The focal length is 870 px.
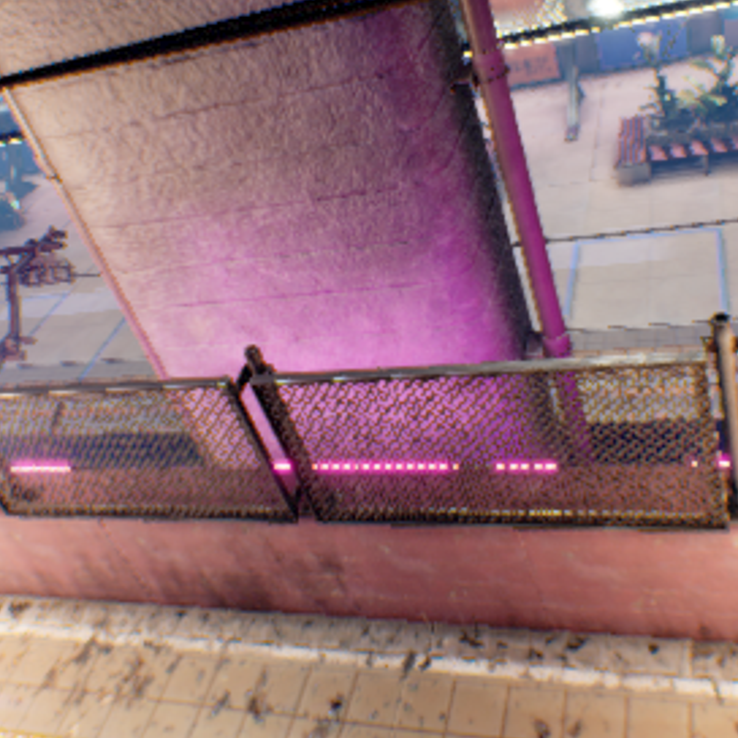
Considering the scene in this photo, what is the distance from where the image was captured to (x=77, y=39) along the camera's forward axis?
5.61 meters

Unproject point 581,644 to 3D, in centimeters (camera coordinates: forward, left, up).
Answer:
(559, -132, -165)

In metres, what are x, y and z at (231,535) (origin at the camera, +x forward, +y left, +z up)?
(6.01, 0.91, -1.07)

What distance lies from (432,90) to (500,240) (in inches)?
68.4

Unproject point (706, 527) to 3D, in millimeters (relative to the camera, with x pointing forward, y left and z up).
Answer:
(4628, -1760, -790)

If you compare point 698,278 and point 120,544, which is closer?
point 120,544

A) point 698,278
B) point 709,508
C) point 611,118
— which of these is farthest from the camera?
point 611,118

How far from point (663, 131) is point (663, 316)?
6319 mm

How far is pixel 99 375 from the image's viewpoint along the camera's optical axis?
2166 cm

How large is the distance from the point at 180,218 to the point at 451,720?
386 cm

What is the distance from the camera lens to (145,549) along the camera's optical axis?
644 centimetres

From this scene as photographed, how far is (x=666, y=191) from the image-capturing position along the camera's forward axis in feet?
66.3

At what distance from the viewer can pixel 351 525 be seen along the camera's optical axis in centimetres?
557

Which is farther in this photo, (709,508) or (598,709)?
(598,709)

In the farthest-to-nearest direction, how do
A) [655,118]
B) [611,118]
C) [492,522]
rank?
[611,118], [655,118], [492,522]

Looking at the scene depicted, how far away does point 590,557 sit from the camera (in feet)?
16.8

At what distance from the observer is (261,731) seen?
231 inches

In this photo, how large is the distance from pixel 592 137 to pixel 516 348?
59.1ft

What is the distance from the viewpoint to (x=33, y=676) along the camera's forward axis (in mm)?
6805

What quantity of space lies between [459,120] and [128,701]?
15.4 ft

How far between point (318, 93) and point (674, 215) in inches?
624

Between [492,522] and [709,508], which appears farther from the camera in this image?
[492,522]

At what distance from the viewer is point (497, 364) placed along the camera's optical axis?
4295 millimetres
